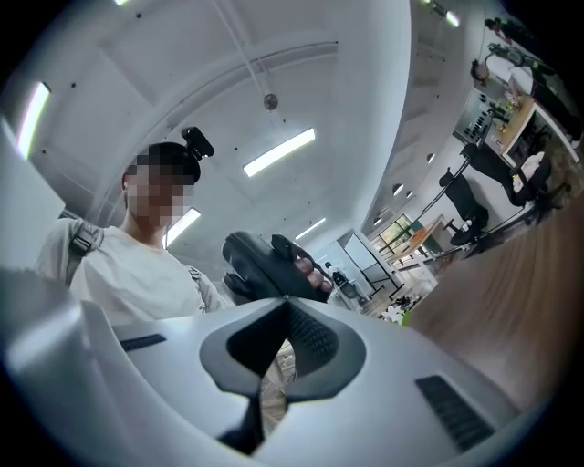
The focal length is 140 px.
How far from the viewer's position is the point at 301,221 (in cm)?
553.2

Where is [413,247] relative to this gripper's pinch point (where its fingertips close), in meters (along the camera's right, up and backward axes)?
(1.853, -0.218, -1.519)

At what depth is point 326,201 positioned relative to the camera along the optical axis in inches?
204.17

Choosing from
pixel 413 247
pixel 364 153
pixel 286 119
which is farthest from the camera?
pixel 364 153

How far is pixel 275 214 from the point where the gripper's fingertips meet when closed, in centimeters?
435.9

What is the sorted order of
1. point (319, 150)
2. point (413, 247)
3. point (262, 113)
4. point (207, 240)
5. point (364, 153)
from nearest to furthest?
1. point (413, 247)
2. point (262, 113)
3. point (364, 153)
4. point (319, 150)
5. point (207, 240)

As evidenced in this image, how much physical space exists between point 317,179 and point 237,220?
8.729ft

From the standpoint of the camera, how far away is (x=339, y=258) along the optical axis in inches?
195.32

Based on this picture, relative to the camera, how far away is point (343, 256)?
4940 mm

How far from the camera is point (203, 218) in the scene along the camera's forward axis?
3.111m

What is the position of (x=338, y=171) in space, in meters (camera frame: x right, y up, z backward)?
(1.552, 1.846, -4.083)

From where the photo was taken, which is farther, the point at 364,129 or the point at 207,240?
the point at 207,240

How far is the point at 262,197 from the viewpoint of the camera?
3.574 m

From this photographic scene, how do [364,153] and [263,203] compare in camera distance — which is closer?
[364,153]

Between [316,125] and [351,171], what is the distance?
1.602m

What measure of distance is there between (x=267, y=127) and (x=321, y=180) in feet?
8.019

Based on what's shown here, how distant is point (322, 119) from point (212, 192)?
9.492 feet

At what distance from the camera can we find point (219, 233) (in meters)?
3.802

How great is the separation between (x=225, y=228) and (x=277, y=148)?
2.876 metres

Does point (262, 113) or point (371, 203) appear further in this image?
point (371, 203)

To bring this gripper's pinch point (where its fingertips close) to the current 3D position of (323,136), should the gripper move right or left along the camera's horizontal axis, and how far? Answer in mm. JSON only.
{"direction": "right", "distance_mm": 814}

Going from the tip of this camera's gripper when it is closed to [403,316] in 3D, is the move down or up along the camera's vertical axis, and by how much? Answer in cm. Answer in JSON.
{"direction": "down", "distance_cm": 20.2}

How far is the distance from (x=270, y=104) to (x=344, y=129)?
7.165 feet

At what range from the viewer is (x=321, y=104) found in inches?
85.36

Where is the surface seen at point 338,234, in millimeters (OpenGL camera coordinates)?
(1971, -216, -5303)

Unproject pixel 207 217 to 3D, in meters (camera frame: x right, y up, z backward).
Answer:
(-2.063, 0.300, -3.158)

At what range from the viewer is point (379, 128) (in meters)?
1.857
